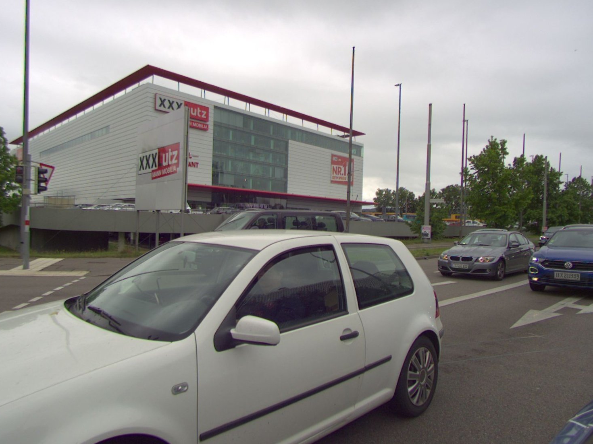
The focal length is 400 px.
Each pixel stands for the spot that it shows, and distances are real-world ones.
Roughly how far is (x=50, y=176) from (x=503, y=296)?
44.4 ft

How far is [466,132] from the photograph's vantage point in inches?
1393

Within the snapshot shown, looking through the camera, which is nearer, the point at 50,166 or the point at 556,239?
the point at 556,239

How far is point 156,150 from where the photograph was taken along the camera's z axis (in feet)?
59.9

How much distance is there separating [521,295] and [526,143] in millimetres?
44410

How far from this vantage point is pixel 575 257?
369 inches

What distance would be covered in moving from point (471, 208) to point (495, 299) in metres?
39.7

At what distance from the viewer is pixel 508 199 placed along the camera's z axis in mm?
42744

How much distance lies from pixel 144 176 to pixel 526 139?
144ft

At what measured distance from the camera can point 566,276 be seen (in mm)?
9340

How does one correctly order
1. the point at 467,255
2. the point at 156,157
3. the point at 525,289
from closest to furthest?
the point at 525,289 → the point at 467,255 → the point at 156,157

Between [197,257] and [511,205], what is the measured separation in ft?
149

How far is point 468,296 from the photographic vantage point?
354 inches

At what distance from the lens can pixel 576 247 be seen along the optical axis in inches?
387

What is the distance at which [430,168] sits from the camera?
29687 millimetres

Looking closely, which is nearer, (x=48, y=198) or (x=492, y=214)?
(x=492, y=214)

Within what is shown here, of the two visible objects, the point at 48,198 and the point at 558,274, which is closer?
the point at 558,274

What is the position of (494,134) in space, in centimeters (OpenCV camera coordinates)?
(2073, -887, 4445)

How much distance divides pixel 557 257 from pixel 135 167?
701 inches

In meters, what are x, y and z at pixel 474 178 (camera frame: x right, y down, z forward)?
(18.85, -4.48, 44.79)

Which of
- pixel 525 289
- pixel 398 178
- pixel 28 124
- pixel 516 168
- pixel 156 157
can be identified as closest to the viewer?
pixel 525 289

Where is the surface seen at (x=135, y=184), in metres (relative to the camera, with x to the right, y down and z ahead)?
(-8.29, -1.85, 19.88)

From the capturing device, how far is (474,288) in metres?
10.3
